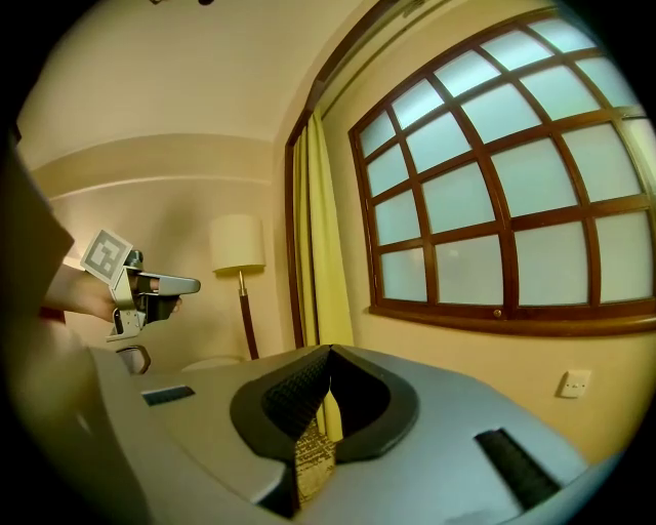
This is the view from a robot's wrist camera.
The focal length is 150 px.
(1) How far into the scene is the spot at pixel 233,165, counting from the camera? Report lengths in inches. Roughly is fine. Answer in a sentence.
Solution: The camera is 52 inches from the spot at pixel 233,165.
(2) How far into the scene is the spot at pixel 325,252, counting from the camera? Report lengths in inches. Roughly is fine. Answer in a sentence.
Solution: The camera is 31 inches from the spot at pixel 325,252.
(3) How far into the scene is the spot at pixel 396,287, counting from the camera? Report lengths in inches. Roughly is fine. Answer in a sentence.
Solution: The camera is 28 inches from the spot at pixel 396,287.
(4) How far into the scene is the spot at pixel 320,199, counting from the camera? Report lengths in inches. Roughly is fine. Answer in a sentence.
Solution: The camera is 31 inches from the spot at pixel 320,199.
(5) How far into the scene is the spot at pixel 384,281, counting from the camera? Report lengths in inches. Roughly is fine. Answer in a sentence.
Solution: The camera is 31 inches from the spot at pixel 384,281.
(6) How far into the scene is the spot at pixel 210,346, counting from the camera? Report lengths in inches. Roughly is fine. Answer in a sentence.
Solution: The camera is 43 inches from the spot at pixel 210,346.
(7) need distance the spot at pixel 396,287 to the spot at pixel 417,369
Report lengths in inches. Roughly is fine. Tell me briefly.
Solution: Roughly 28 inches in a straight line.
